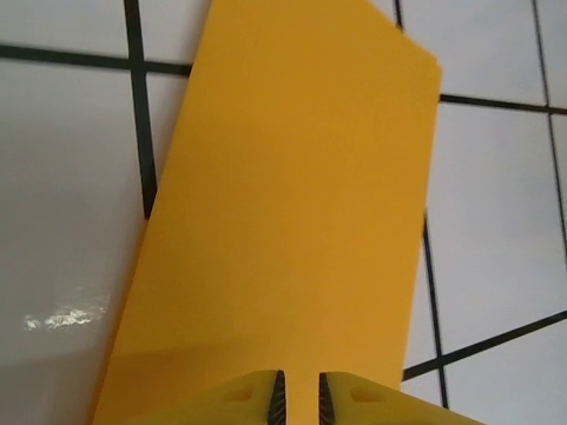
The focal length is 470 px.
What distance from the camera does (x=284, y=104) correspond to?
14.3 cm

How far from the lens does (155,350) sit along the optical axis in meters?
0.115

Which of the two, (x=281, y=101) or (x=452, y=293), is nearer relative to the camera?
(x=281, y=101)

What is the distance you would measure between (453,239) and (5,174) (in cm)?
14.9

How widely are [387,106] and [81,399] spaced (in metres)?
0.131

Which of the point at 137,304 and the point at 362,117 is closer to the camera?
the point at 137,304

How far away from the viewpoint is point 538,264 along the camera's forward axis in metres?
0.209

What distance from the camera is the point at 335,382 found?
83 millimetres

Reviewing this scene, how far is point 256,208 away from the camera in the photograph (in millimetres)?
134

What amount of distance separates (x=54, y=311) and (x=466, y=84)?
17.3 cm

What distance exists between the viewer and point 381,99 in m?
0.165

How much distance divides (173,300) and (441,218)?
0.108 m

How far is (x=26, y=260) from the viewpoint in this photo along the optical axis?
0.339ft

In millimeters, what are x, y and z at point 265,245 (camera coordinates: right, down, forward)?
(-5, 10, 134)

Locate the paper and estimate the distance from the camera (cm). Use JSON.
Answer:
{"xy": [288, 173], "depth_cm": 14.1}

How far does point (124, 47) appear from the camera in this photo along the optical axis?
0.392 ft

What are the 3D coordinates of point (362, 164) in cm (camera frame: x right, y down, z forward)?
(2.7, -1.6, 15.8)

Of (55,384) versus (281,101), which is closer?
(55,384)
